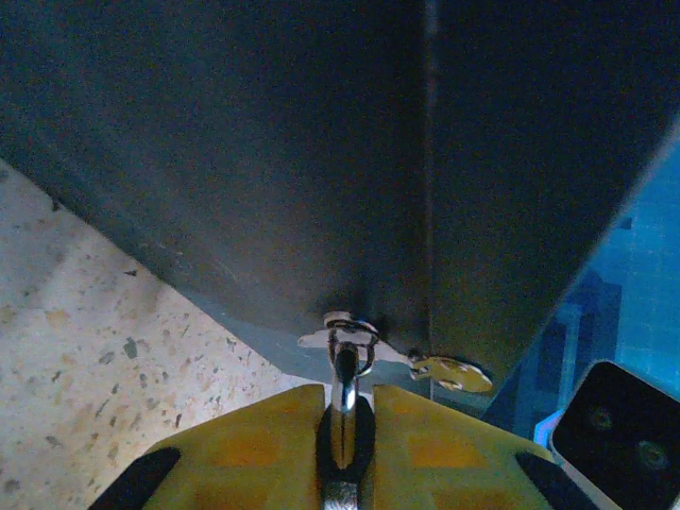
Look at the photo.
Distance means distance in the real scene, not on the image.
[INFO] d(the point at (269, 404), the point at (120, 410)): 3.3 centimetres.
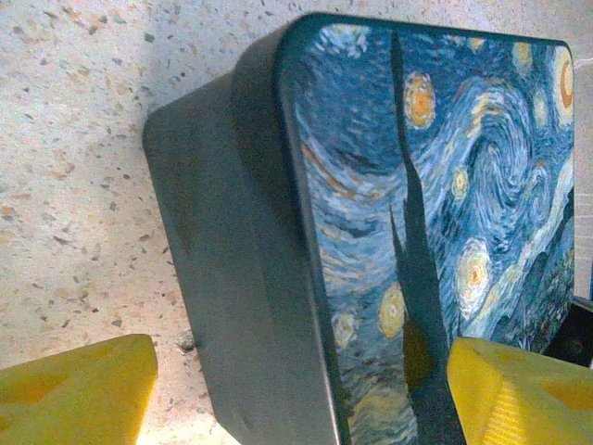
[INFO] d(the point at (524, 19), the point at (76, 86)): 37.6 centimetres.
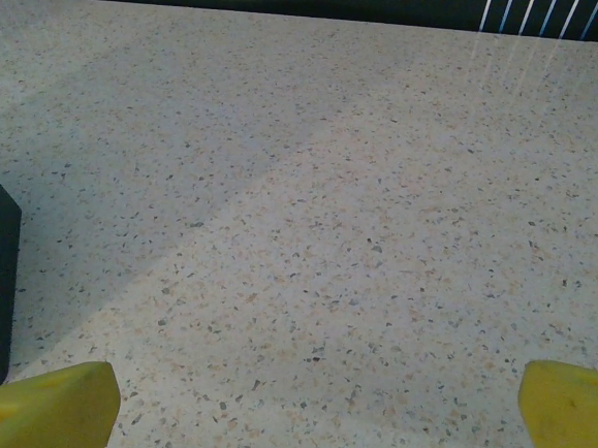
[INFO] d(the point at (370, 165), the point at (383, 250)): 6.8 centimetres.
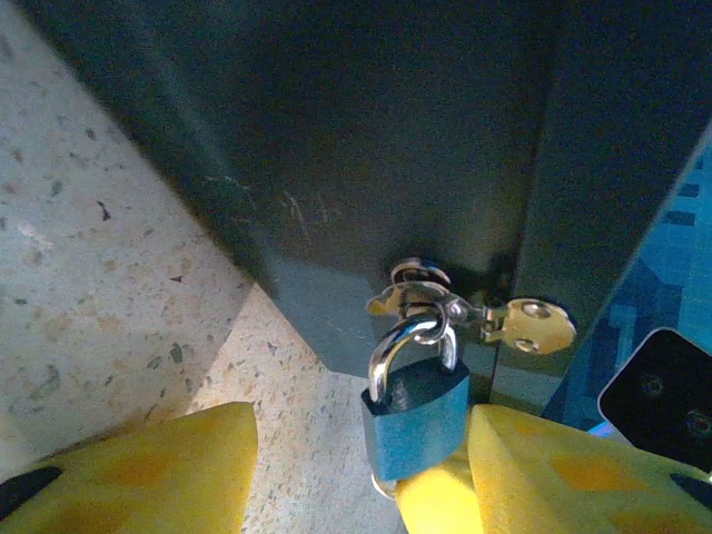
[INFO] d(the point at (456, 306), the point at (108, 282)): 6.0 centimetres.
